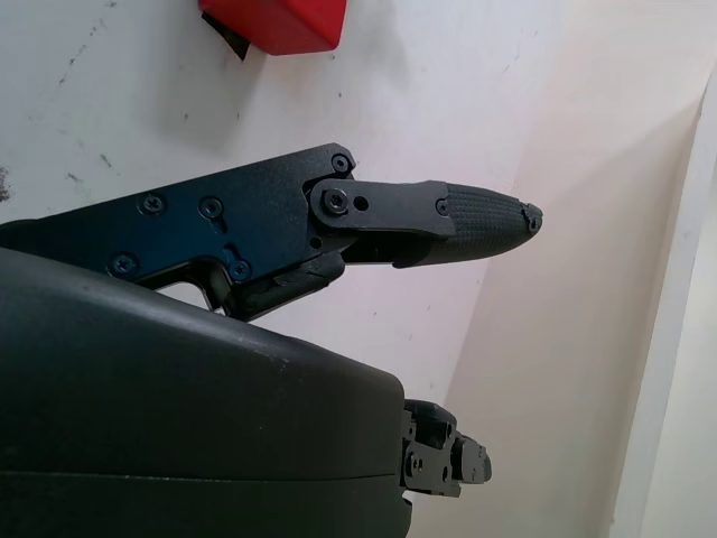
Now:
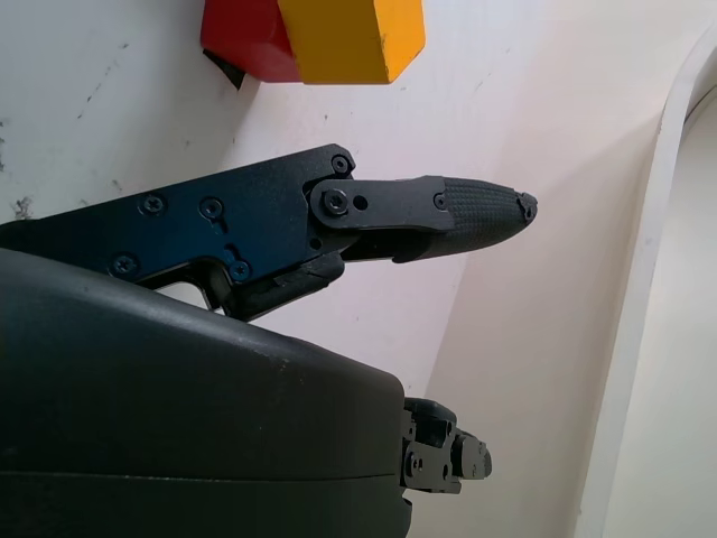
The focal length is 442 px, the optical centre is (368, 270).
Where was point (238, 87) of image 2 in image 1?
[242, 58]
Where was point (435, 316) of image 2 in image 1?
[454, 311]
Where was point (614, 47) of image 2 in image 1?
[650, 29]
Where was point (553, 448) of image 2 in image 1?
[578, 452]
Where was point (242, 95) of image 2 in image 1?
[247, 67]
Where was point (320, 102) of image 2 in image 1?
[334, 79]
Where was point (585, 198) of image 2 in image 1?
[615, 190]
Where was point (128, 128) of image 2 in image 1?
[118, 97]
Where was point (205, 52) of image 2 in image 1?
[204, 15]
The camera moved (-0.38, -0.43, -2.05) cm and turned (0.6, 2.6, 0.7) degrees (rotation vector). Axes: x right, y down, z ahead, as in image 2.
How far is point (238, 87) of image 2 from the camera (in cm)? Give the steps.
Same point in image 1: (242, 58)
Lens distortion: small
Corrected for the turn = (242, 58) rotated by (-0.6, -2.6, -0.7) degrees = (218, 62)
Parallax in y = 62 - 87 = -25 px
Pixels from centre = 62 - 270 = -208 px
Depth = (focal length * move down - pixels from centre * move ahead) / parallax = (442 * (-0.43) - (-208) * (-2.05)) / (-25) = (-190.06 - 426.4) / (-25) = -616.46 / (-25) = 24.7 cm
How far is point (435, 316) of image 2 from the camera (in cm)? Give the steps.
Same point in image 1: (454, 311)
Lens distortion: small
Corrected for the turn = (454, 311) rotated by (-0.6, -2.6, -0.7) degrees = (434, 314)
Parallax in y = 314 - 316 = -2 px, too small to triangulate
Depth ~ 62.1 cm
